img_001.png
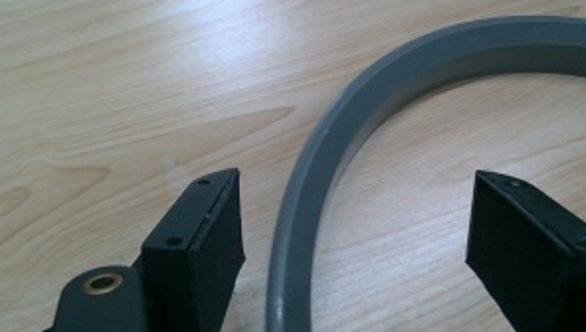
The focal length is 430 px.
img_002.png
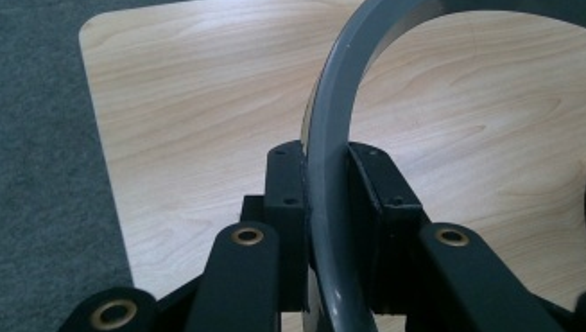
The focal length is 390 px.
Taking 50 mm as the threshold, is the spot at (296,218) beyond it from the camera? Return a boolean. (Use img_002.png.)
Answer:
True
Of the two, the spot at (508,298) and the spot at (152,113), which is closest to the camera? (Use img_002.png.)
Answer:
spot at (508,298)
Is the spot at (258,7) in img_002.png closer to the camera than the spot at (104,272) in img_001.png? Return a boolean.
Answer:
False
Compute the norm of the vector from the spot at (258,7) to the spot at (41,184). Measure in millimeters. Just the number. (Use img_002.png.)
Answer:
790
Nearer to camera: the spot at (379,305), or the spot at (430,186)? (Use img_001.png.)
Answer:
spot at (379,305)
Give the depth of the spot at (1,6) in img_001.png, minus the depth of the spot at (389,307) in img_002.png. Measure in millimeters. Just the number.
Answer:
121
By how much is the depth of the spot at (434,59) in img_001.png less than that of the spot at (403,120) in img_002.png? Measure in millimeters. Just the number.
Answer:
156
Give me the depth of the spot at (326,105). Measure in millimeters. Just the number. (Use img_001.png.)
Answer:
176
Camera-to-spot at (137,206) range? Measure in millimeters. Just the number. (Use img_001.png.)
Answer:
147
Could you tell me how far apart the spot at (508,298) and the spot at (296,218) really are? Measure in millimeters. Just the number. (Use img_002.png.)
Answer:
38
